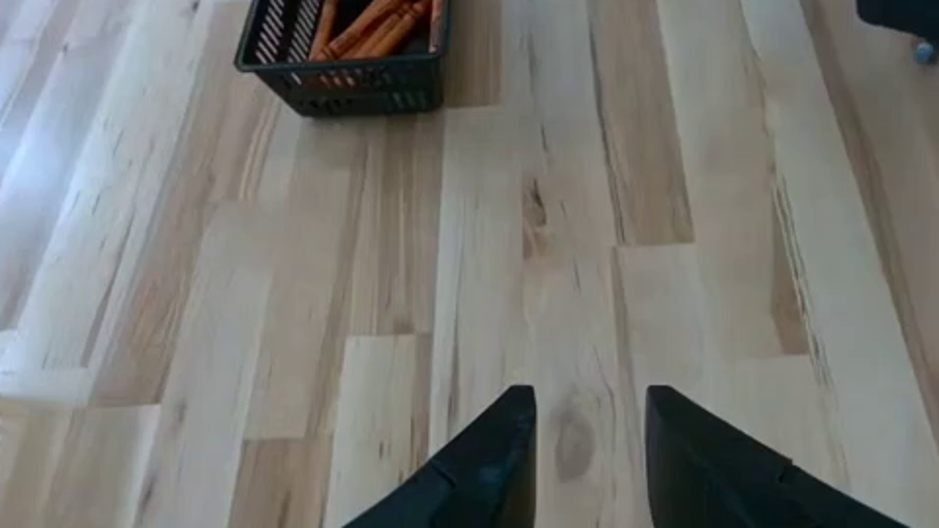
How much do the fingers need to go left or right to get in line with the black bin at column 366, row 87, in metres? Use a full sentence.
I need to move sideways to line up with the black bin at column 366, row 87, and the move is 0.106 metres to the left.
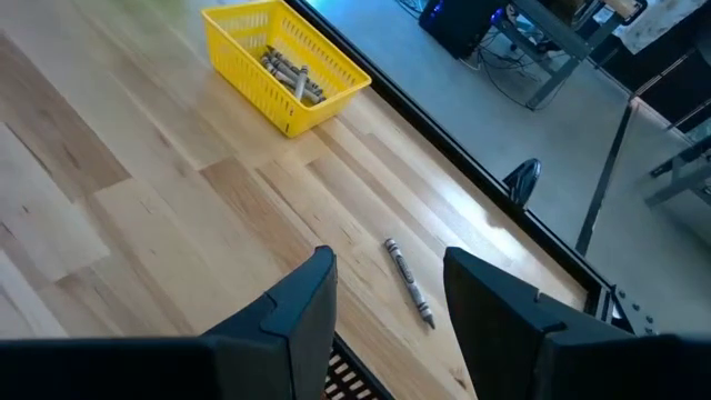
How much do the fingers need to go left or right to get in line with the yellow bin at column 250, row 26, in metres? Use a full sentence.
I need to move sideways to line up with the yellow bin at column 250, row 26, and the move is 0.137 metres to the left.
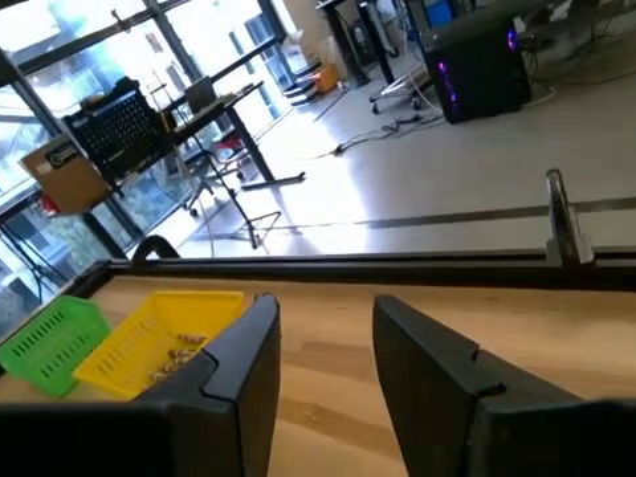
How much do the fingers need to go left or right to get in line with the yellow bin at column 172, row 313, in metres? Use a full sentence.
I need to move sideways to line up with the yellow bin at column 172, row 313, and the move is 0.137 metres to the left.
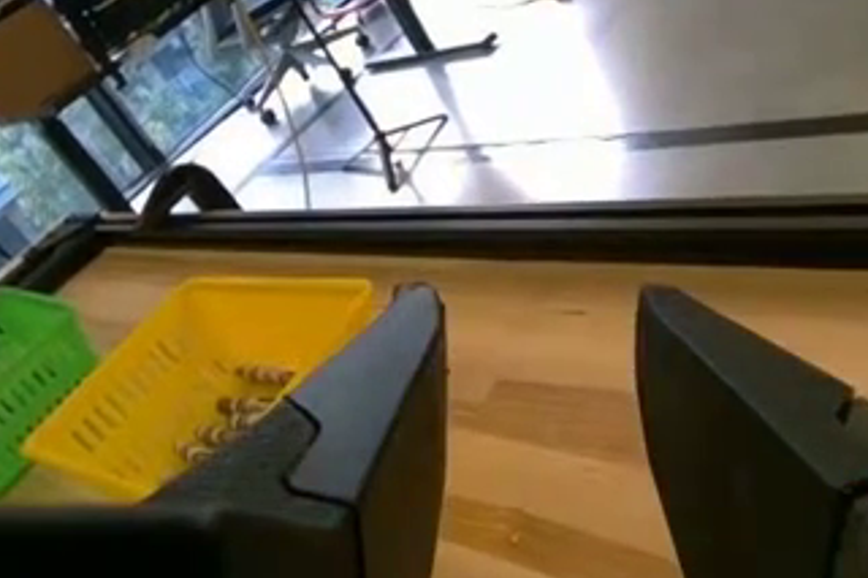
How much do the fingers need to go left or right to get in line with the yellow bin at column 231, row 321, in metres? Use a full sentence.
I need to move sideways to line up with the yellow bin at column 231, row 321, and the move is 0.134 metres to the left.
